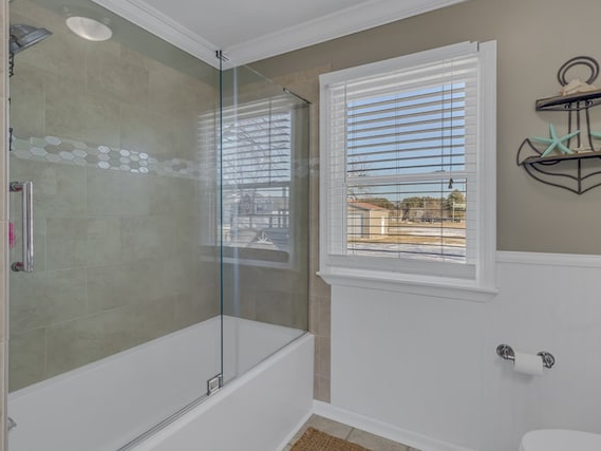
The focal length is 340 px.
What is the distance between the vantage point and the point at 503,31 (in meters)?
1.60

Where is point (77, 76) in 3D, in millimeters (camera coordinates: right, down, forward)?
(-1102, -737, 1696)

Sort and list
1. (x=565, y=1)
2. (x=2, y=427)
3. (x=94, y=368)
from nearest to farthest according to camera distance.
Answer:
(x=2, y=427) < (x=565, y=1) < (x=94, y=368)

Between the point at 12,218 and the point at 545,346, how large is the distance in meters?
2.17

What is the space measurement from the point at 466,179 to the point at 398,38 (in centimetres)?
87

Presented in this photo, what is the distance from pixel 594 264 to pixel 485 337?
0.57 meters

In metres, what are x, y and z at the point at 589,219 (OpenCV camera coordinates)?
(1.25, -0.03, 1.43)

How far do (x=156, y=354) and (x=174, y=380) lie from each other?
0.78ft

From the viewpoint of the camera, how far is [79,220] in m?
1.74

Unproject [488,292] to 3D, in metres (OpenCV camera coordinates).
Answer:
(0.91, 0.32, 1.61)

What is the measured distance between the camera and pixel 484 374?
1662 mm

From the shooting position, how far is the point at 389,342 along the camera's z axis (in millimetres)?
1905

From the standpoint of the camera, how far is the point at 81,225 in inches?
69.1

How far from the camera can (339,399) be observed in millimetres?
2081

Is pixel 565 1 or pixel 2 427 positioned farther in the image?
pixel 565 1

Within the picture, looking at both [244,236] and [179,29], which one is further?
[179,29]

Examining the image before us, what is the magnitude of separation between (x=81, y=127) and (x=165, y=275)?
3.19 ft

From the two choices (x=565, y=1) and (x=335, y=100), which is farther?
(x=335, y=100)

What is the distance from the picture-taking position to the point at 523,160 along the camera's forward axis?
60.9 inches

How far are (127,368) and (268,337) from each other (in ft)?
2.64

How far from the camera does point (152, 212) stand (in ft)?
6.91

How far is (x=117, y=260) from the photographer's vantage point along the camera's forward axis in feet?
6.37

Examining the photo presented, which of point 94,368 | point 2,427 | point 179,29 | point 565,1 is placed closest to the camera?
point 2,427
